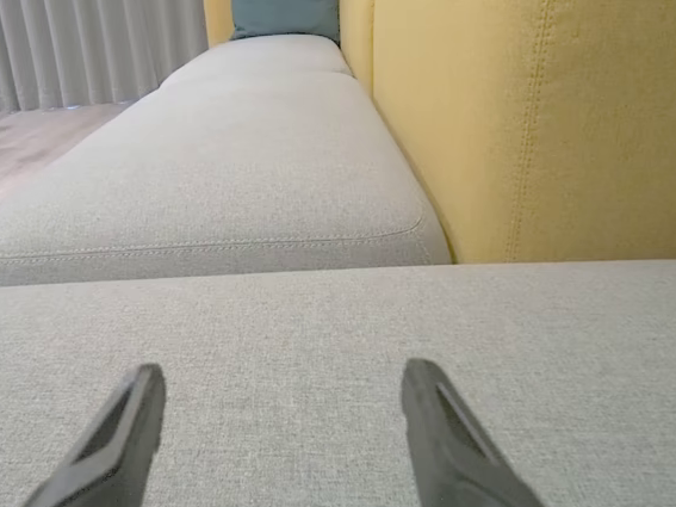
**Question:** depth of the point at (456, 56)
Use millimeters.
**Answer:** About 674 millimeters from the camera.

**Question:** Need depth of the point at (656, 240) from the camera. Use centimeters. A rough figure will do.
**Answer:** It's roughly 54 centimeters from the lens.

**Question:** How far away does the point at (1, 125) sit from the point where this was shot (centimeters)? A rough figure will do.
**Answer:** About 316 centimeters.

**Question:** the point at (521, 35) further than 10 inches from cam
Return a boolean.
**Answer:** True

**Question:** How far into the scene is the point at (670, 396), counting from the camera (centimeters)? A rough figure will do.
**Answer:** The camera is 27 centimeters from the point at (670, 396).

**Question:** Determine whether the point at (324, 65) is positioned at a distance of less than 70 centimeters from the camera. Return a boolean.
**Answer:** False

